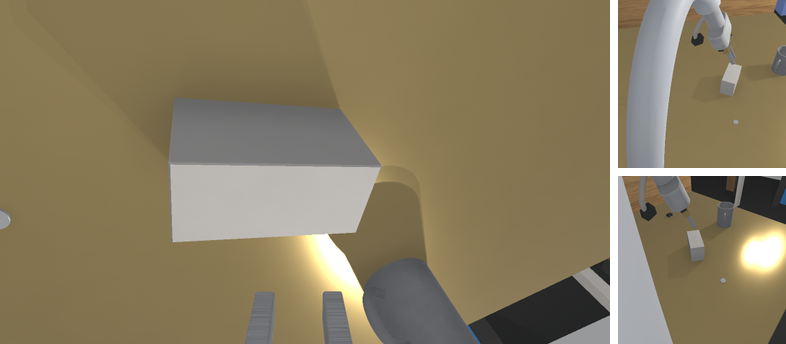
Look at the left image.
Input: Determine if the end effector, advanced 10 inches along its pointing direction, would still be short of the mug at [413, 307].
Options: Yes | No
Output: No
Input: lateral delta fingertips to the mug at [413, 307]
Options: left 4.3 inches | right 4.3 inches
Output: right 4.3 inches
